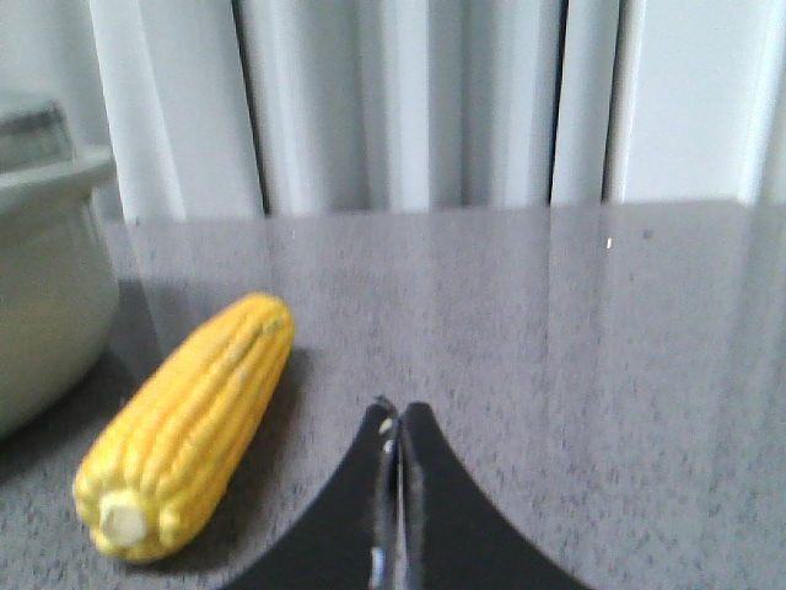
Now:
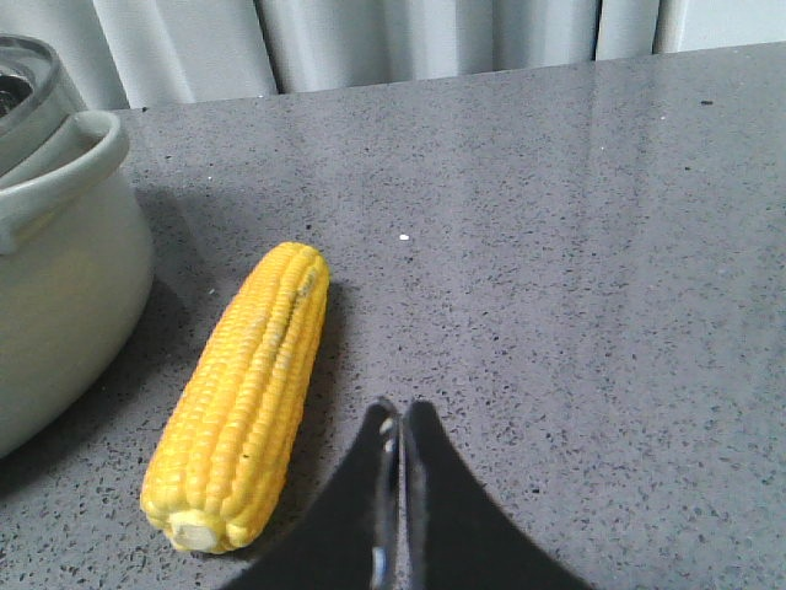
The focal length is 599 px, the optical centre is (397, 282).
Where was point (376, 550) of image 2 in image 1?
on the gripper
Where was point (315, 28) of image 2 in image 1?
[304, 162]
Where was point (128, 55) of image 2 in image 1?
[131, 174]
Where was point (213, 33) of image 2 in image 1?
[212, 159]
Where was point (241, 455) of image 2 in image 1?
[186, 440]
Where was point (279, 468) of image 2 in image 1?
[223, 468]
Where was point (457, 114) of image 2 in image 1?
[426, 235]
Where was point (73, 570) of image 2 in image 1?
out of view
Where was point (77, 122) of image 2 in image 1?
[82, 161]
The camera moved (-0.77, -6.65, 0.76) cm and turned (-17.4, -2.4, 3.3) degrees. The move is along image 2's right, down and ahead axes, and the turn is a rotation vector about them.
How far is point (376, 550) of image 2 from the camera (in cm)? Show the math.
Same point in image 1: it moves with the camera, so can't triangulate
Estimated depth: about 6.9 cm
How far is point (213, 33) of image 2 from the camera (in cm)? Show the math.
Same point in image 1: (212, 159)
Lens distortion: small
Without the rotation = (212, 159) rotated by (17.4, 2.4, -3.3) degrees = (207, -35)
Disparity in y = -35 - 33 = -68 px
Pixels from centre = -35 - 282 = -317 px
Depth = (focal length * move down - pixels from centre * move ahead) / disparity = (599 * (-6.65) - (-317) * 0.76) / (-68) = (-3983.35 - (-240.92)) / (-68) = -3742.43 / (-68) = 55.0 cm
